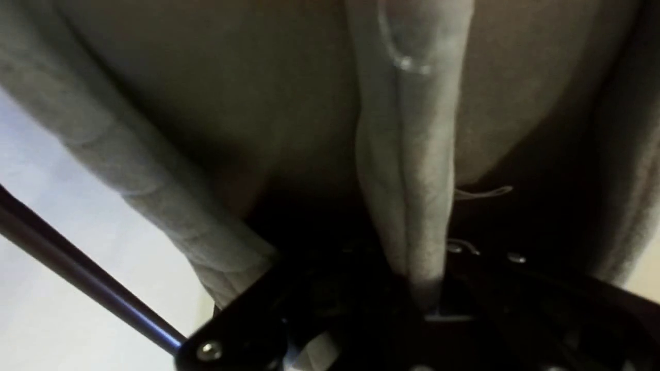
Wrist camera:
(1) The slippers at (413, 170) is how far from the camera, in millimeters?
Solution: 92 millimeters
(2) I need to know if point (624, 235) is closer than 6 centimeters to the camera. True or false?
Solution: False
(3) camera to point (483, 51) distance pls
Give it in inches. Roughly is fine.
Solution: 4 inches
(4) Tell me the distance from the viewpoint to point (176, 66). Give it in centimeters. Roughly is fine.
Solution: 10 centimeters
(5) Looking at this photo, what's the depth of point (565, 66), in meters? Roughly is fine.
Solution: 0.10 meters
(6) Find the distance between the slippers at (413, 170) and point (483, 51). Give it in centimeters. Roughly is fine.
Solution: 4 centimeters
